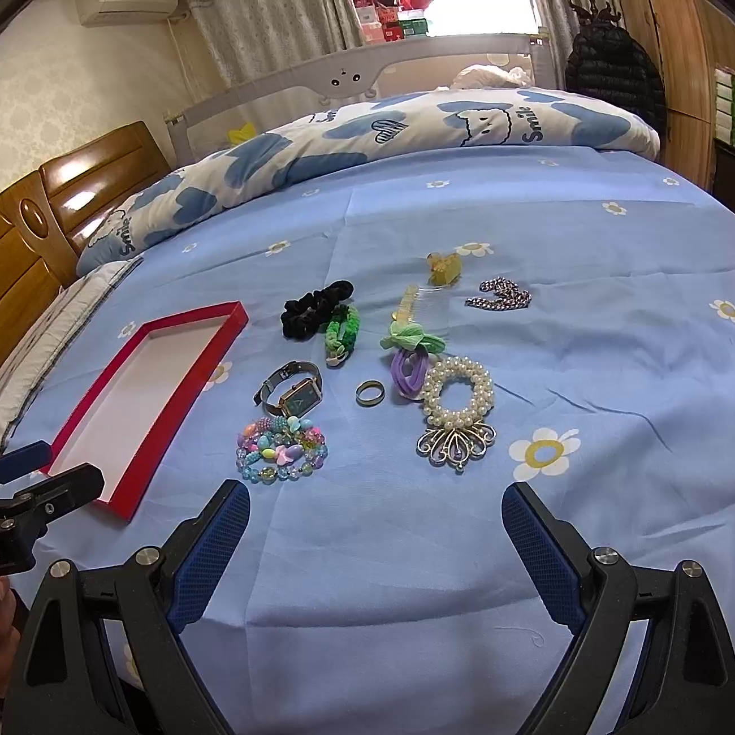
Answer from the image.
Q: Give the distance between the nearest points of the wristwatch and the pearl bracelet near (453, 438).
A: 8.5cm
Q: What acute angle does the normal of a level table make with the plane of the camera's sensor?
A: 40°
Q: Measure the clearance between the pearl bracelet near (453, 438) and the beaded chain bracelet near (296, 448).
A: 6.5cm
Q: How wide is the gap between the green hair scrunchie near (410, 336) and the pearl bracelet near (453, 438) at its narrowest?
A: 1.3cm
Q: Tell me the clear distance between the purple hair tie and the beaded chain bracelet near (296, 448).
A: 6.5cm
